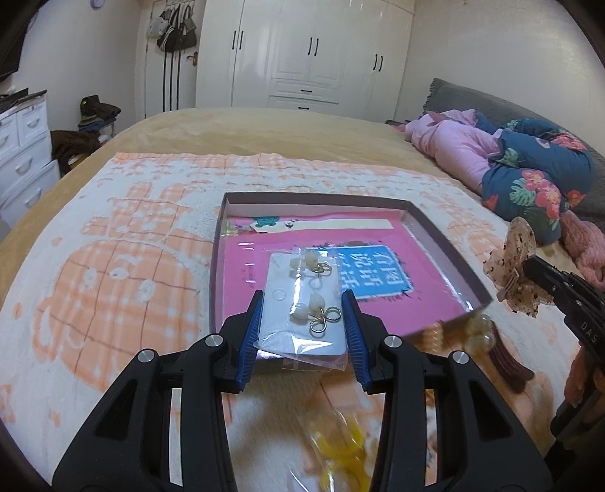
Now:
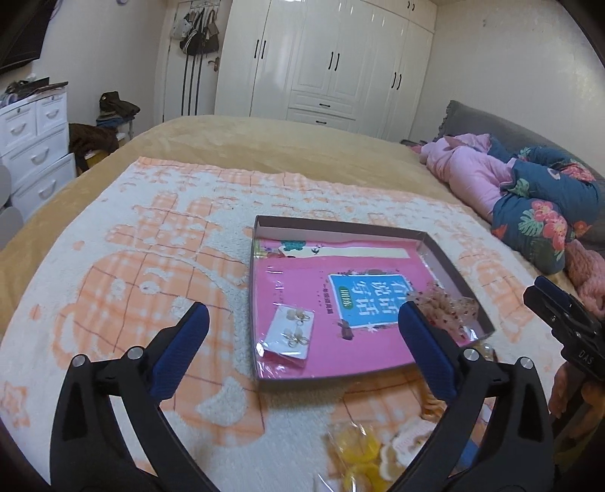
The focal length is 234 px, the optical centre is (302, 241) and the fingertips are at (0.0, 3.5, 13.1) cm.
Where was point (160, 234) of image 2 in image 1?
[132, 222]
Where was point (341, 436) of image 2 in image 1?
[315, 426]
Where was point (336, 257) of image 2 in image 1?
[312, 230]
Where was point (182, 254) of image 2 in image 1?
[152, 238]
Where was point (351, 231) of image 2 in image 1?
[328, 203]
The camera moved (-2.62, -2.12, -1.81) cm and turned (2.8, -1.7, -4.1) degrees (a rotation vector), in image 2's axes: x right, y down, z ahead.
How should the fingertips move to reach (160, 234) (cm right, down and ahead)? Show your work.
In image 1: (132, 222)
Lens distortion: too large to triangulate
Depth ≈ 29.4 cm
Right of the camera ≈ -20.6 cm
Down from the camera ≈ -1.0 cm
From the fingertips = (right, down, depth) - fingertips = (-20.6, -1.0, 29.4) - (0.0, 3.5, 13.1) = (-20.6, -4.5, 16.3) cm
Is that point where the fingertips would close? no
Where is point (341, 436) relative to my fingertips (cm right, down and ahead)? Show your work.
In image 1: (315, 426)
Lens distortion: too large to triangulate
Depth ≈ 14.2 cm
Right of the camera ≈ 3.3 cm
Down from the camera ≈ 16.3 cm
From the fingertips = (right, down, depth) - fingertips = (3.3, 16.3, 14.2) - (0.0, 3.5, 13.1) = (3.3, 12.8, 1.1) cm
Is that point where the fingertips would close? no
